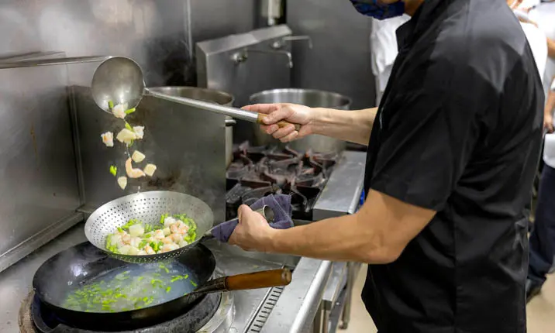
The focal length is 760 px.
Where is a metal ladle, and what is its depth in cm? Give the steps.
Position in the image: (132, 90)
Endpoints: (92, 78), (298, 128)
Apparent size = sqrt((298 - 92)**2 + (128 - 78)**2) = 212 px
Physical size ~ 45.6 cm
Depth = focal length * physical size / apparent size = 760 * 45.6 / 212 = 163.5 cm
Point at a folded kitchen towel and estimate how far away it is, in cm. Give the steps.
Position in the image: (269, 201)
Endpoints: (212, 234), (291, 205)
Apparent size = sqrt((291 - 212)**2 + (234 - 205)**2) = 84 px
Physical size ~ 16.0 cm
Depth = focal length * physical size / apparent size = 760 * 16.0 / 84 = 144.8 cm
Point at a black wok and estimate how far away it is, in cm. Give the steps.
Position in the image: (100, 262)
Endpoints: (35, 288), (288, 281)
Apparent size = sqrt((288 - 35)**2 + (288 - 281)**2) = 253 px
Physical size ~ 50.0 cm
Depth = focal length * physical size / apparent size = 760 * 50.0 / 253 = 150.2 cm
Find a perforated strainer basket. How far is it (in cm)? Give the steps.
Position in the image: (146, 215)
Endpoints: (84, 228), (210, 209)
Apparent size = sqrt((210 - 84)**2 + (228 - 209)**2) = 127 px
Physical size ~ 27.5 cm
Depth = focal length * physical size / apparent size = 760 * 27.5 / 127 = 164.6 cm
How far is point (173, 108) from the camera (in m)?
1.67
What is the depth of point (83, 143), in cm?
179.0
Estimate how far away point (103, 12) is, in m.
1.86
